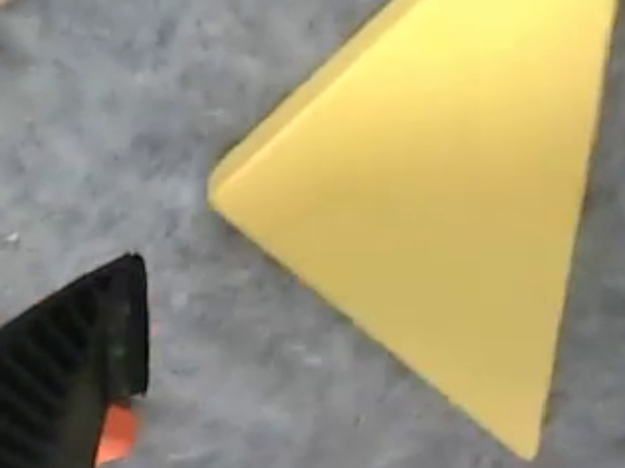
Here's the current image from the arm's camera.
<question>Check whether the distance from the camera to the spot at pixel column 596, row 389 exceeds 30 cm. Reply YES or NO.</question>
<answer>NO</answer>
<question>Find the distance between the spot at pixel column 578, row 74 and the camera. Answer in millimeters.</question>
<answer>From the lens, the spot at pixel column 578, row 74 is about 113 mm away.</answer>
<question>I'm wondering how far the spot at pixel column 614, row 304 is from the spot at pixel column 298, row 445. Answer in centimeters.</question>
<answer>As the crow flies, the spot at pixel column 298, row 445 to the spot at pixel column 614, row 304 is 5.6 cm.</answer>
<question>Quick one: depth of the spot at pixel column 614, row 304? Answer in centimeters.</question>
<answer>The spot at pixel column 614, row 304 is at a depth of 14.3 cm.</answer>
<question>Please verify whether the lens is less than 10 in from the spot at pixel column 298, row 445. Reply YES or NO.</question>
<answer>YES</answer>
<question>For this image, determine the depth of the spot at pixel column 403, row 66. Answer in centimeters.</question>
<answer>The spot at pixel column 403, row 66 is at a depth of 11.1 cm.</answer>
